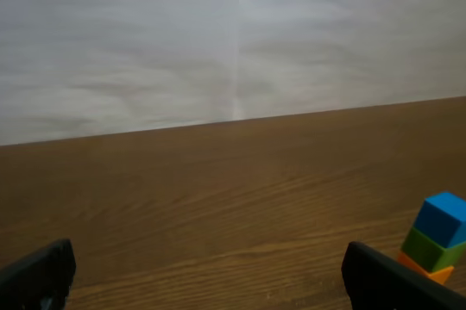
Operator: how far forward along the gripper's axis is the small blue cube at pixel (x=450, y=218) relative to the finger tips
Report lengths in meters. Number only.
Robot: 0.124
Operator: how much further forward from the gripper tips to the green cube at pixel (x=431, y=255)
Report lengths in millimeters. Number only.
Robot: 119
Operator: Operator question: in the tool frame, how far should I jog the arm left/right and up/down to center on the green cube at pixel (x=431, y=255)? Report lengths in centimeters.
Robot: 19.0 right / 11.1 down
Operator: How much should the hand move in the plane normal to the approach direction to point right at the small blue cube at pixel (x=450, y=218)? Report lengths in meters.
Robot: 0.194 right / 0.074 down
